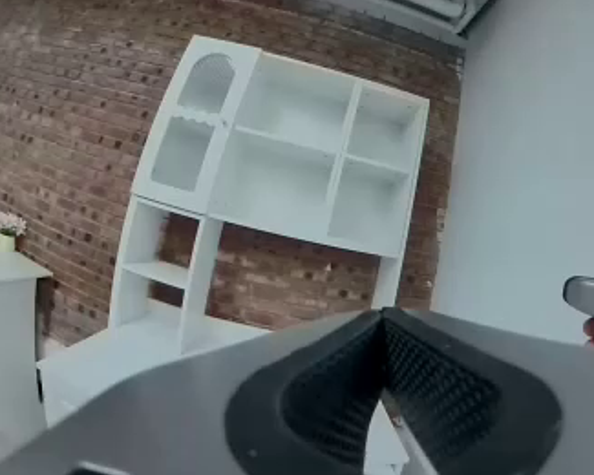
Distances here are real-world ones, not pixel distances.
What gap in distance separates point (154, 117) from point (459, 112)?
5.242 feet

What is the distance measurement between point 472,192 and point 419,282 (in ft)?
1.665

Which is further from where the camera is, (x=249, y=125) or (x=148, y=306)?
(x=148, y=306)

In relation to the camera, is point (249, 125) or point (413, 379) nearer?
point (413, 379)

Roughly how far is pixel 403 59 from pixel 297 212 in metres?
1.010

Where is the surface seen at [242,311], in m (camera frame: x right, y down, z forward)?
(-0.249, 0.333, 1.305)

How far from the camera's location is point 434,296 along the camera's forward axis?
125.3cm

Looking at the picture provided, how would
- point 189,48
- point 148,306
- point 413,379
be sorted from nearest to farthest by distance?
1. point 413,379
2. point 189,48
3. point 148,306

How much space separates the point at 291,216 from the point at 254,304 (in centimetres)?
43.4

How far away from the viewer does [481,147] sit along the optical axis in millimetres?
988

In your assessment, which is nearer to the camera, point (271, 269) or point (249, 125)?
point (249, 125)

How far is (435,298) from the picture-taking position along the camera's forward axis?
4.043ft

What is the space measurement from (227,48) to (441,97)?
1.100 m

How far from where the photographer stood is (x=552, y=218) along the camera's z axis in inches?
23.55

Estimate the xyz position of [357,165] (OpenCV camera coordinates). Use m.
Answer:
(0.222, -0.270, 1.002)

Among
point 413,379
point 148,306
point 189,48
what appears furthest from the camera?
point 148,306

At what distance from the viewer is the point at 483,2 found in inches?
34.72

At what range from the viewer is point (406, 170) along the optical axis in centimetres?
93.3

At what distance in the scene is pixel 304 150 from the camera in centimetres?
101.0

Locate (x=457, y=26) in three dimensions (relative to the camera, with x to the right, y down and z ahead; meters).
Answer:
(0.791, -1.081, 0.978)

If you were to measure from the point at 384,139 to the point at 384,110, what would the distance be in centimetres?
14.2

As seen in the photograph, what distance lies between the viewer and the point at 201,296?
3.718 feet

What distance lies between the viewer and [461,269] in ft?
3.485
